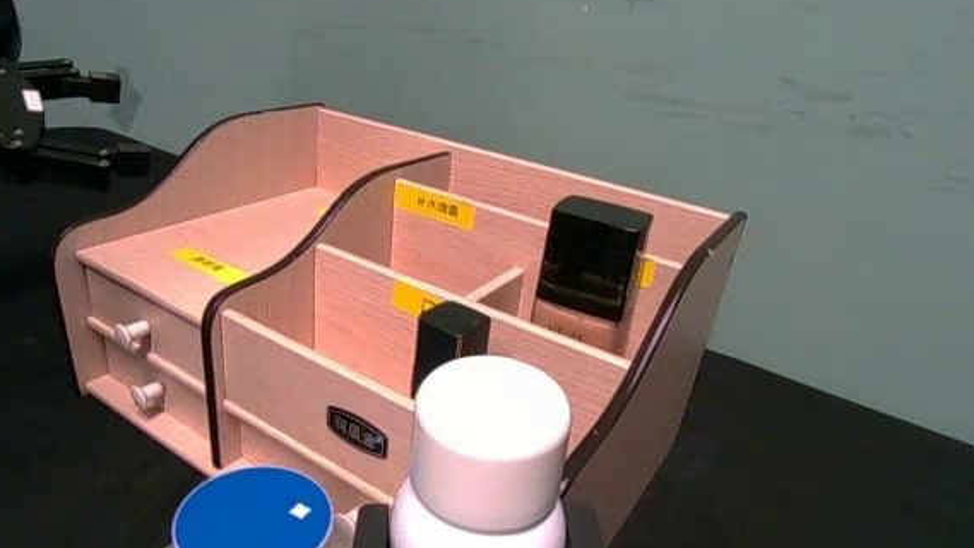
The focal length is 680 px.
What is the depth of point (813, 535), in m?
0.327
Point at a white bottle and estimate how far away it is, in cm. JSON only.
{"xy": [476, 535], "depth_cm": 13.7}
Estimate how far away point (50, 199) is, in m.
0.615
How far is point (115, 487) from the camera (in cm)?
30.9
